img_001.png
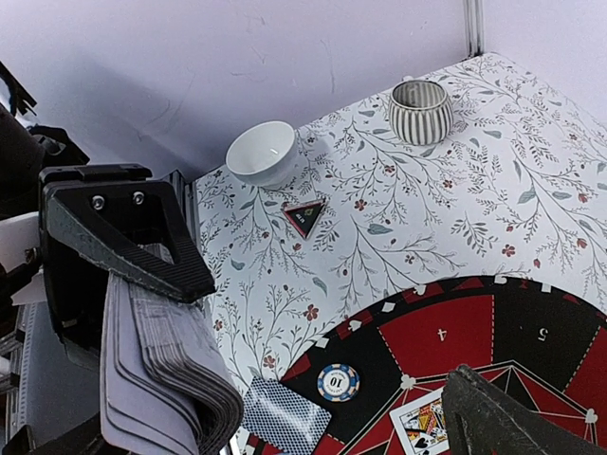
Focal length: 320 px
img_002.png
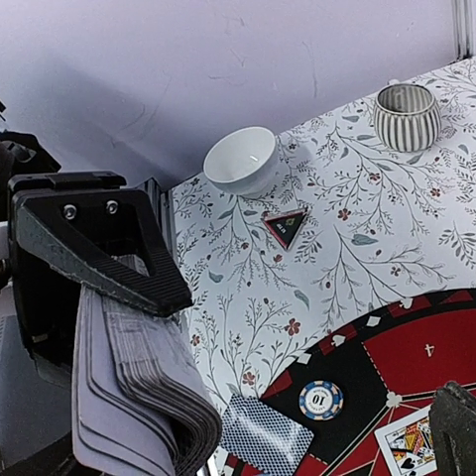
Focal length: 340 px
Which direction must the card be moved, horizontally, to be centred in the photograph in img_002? Left.
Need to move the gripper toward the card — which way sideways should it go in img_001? Right.
